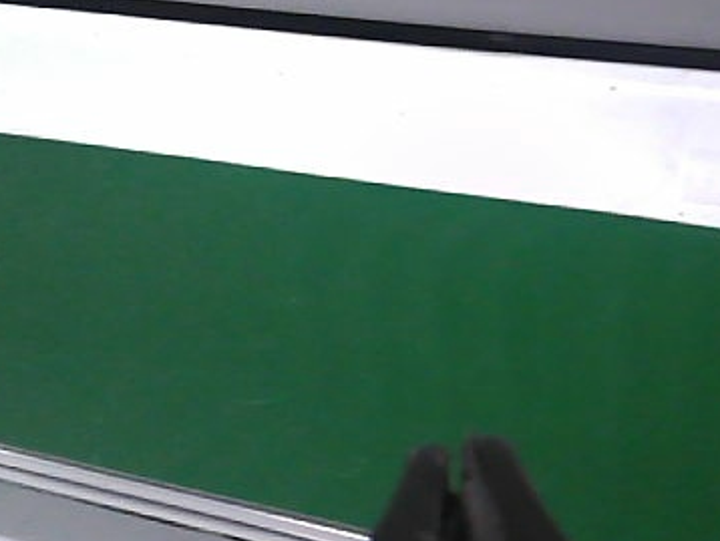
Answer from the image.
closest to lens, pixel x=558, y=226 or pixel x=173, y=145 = pixel x=558, y=226
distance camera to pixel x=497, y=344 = 0.33 meters
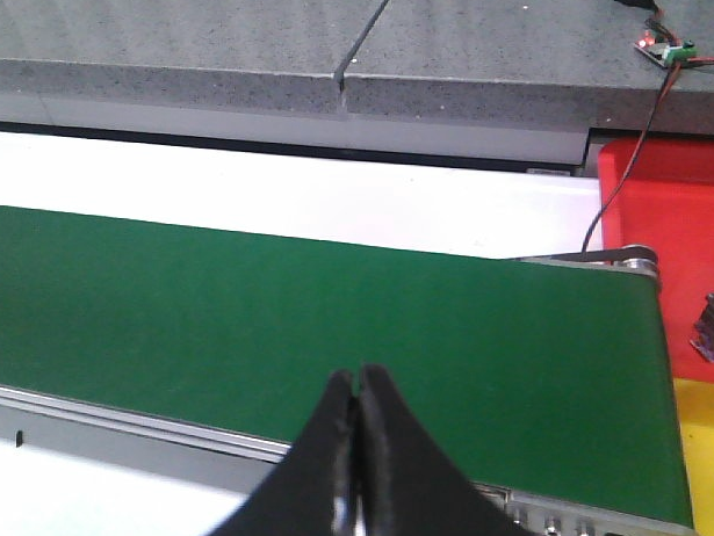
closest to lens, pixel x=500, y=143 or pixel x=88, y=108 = pixel x=500, y=143
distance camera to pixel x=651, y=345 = 0.31 meters
